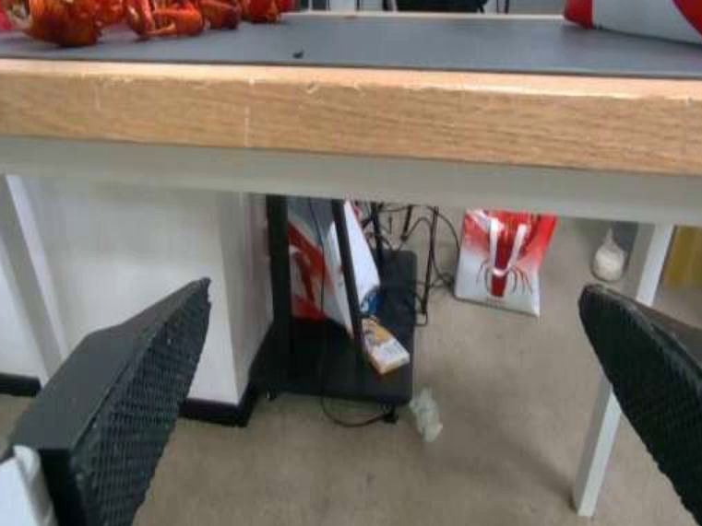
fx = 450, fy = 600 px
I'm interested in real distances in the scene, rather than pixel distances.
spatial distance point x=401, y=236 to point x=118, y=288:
1.117m.
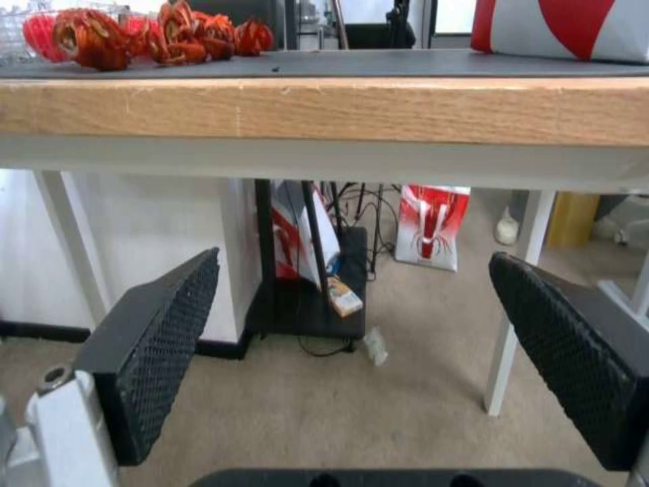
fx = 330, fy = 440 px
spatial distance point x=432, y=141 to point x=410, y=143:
0.013m.
